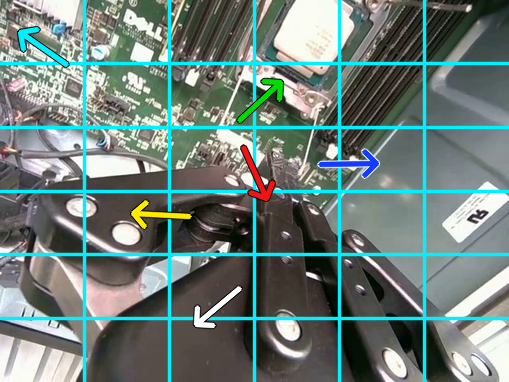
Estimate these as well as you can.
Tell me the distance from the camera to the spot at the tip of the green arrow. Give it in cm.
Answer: 22.0 cm
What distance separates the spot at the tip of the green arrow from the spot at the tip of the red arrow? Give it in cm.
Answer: 12.8 cm
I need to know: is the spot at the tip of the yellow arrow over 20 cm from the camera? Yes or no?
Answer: No
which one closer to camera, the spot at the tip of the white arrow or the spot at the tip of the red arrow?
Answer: The spot at the tip of the white arrow
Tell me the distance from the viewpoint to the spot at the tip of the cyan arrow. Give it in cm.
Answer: 20.7 cm
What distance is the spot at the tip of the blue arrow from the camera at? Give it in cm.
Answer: 24.6 cm
